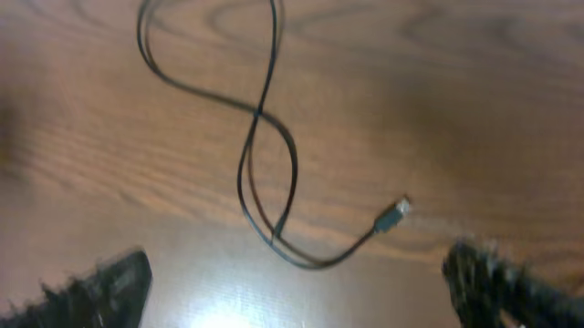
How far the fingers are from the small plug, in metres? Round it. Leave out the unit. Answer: 0.23
